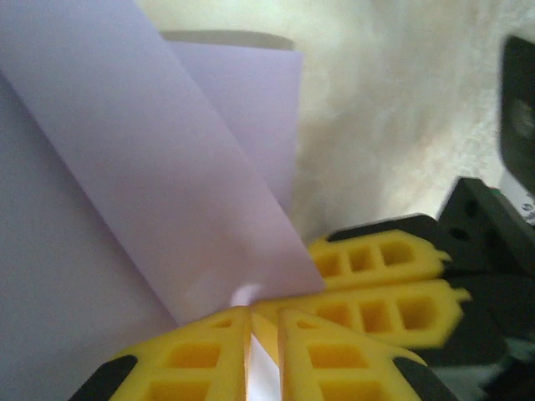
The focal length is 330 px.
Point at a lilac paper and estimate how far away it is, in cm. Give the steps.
Position in the image: (159, 163)
Edges: (88, 195), (213, 109)
Span in pixels = √((213 − 88)² + (195 − 109)²) = 152 px
Actual span ≈ 3.0 cm
Depth = focal length × actual span / span in pixels = 330 × 3.0 / 152 = 6.5 cm
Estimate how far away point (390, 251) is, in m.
0.11
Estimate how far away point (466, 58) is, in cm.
21.7
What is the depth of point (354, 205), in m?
0.16
